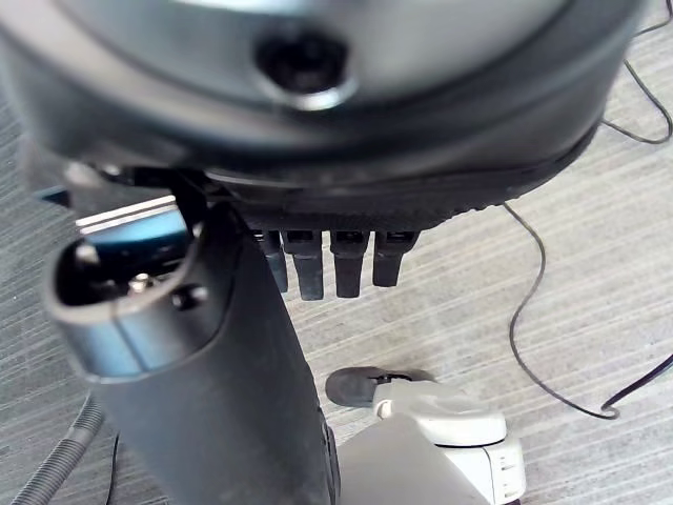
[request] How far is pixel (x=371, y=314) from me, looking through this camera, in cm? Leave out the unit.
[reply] 56.4
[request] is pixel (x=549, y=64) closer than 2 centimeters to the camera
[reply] no
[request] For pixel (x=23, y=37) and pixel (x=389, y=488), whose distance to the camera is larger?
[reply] pixel (x=389, y=488)
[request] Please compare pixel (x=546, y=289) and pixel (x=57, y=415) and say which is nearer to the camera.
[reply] pixel (x=546, y=289)
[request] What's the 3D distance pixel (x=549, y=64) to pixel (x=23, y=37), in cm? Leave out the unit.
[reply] 6.8
